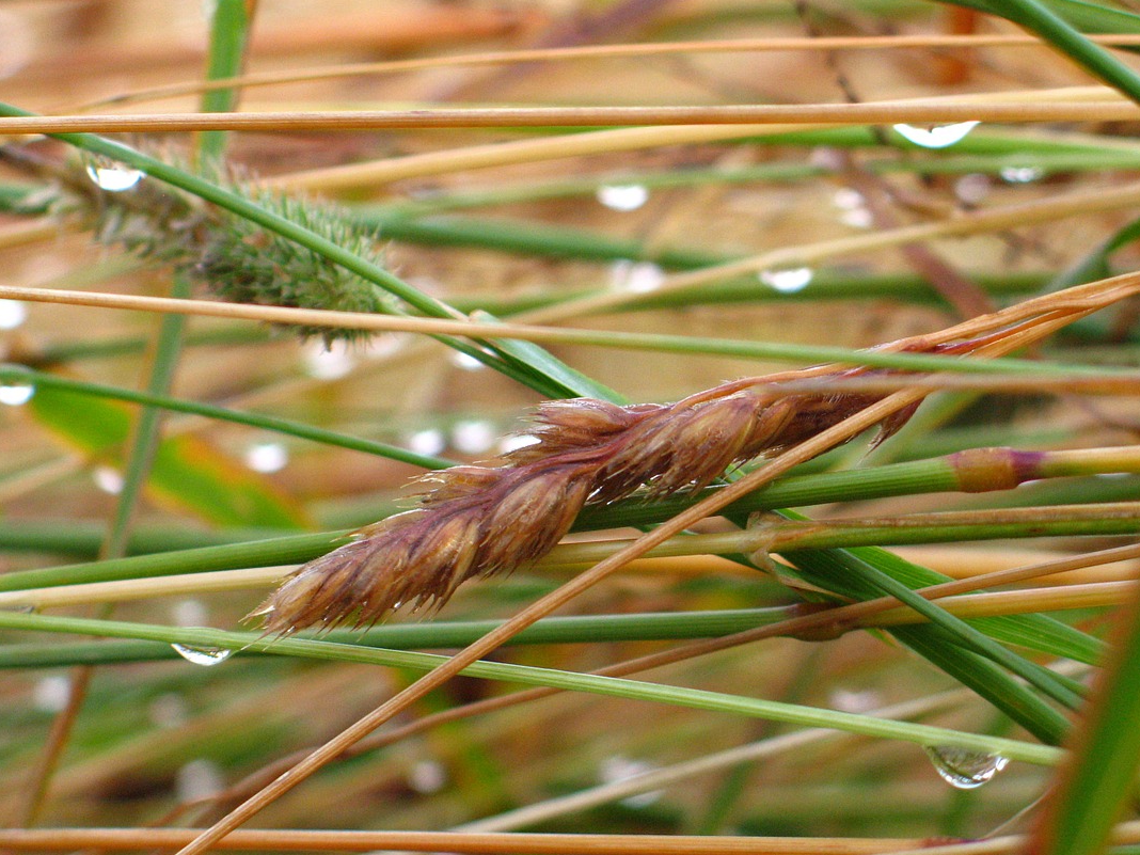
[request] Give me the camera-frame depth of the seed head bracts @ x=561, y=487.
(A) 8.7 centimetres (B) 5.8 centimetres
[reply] B
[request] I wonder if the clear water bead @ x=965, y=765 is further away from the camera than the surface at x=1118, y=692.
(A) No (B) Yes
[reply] B
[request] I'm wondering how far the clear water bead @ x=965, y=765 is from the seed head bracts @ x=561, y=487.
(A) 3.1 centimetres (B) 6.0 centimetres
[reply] A
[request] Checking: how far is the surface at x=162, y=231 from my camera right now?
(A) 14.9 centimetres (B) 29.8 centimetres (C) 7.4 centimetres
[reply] C
